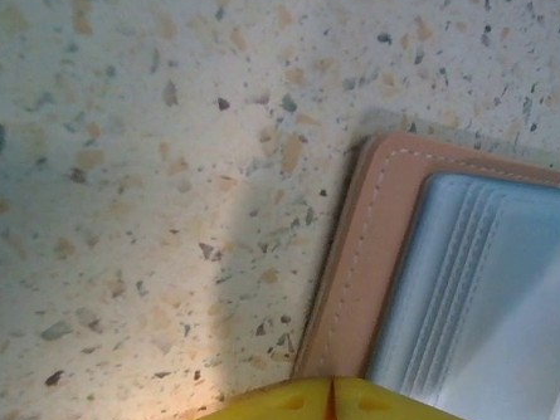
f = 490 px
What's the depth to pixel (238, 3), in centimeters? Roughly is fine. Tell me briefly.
6 centimetres or so.

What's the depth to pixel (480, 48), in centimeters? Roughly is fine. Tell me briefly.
9 centimetres or so.

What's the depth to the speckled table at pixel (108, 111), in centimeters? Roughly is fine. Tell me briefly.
6 centimetres or so.

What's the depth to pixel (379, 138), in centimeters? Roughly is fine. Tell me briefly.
8 centimetres or so.

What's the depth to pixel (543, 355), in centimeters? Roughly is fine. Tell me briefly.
12 centimetres or so.

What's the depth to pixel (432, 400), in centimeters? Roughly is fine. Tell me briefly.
10 centimetres or so.

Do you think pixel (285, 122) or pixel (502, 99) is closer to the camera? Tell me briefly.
Pixel (285, 122) is in front.

